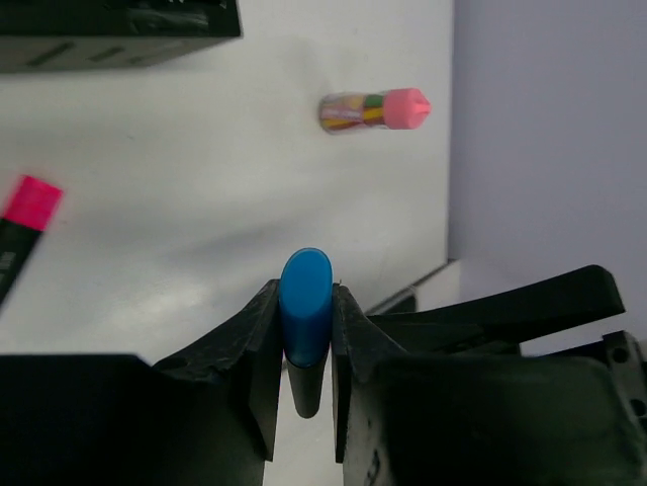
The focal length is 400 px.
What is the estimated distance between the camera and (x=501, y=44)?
69.6cm

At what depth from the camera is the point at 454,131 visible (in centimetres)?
79.3

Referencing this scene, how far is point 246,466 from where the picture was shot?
6.4 centimetres

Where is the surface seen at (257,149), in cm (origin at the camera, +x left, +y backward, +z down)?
(7.0, -42.2, -10.3)

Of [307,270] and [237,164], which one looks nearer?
[307,270]

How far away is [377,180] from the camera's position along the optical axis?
23.52 inches

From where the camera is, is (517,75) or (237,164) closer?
(237,164)

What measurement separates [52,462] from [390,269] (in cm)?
65.0

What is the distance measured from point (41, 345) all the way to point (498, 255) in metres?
0.761

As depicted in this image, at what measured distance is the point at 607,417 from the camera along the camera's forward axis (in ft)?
0.110

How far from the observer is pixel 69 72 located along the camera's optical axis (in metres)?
0.284

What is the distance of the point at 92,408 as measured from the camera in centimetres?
3.1

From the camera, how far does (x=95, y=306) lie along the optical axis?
0.322 m

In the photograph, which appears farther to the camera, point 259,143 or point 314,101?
point 314,101

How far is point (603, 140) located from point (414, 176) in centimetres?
30.5

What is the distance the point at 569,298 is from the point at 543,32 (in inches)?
26.40

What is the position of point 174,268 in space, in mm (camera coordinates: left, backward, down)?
(139, -370, 21)

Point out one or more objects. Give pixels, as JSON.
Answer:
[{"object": "blue-capped highlighter", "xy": [305, 317]}]
